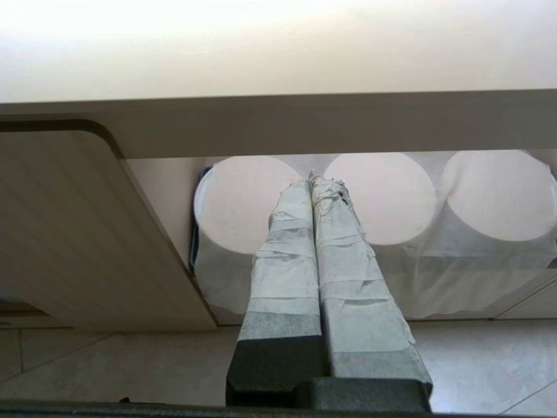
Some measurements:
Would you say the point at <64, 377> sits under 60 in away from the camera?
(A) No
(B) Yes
(B) Yes
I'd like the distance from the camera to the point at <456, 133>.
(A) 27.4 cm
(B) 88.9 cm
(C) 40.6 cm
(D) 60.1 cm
(C) 40.6 cm
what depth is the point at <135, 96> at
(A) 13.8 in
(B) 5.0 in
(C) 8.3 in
(A) 13.8 in
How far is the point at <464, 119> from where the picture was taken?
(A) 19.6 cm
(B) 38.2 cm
(B) 38.2 cm
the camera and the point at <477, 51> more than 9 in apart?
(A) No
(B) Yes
(B) Yes
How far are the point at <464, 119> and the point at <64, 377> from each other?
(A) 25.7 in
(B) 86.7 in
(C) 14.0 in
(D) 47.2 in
(D) 47.2 in
